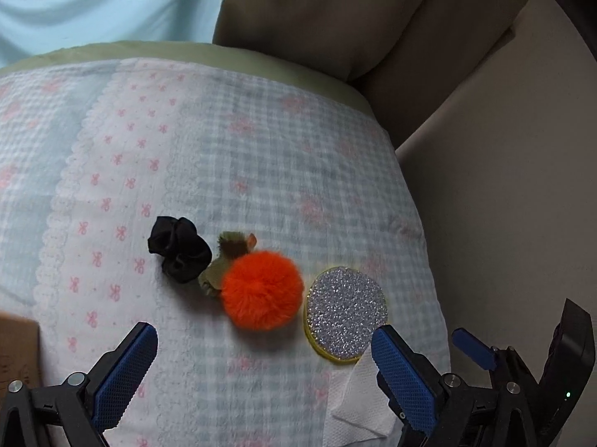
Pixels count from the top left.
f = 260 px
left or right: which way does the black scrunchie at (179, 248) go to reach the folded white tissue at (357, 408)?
Right
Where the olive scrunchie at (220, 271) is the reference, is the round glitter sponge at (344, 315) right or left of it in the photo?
Right
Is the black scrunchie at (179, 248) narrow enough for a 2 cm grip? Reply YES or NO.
NO
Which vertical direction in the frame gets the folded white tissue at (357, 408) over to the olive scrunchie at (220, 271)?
Up
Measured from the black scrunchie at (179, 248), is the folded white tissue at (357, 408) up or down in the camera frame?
Down
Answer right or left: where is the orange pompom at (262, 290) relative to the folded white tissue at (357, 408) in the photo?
Left
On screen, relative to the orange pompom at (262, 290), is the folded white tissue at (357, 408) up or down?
Down
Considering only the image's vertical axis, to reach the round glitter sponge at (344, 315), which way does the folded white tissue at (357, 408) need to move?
Up
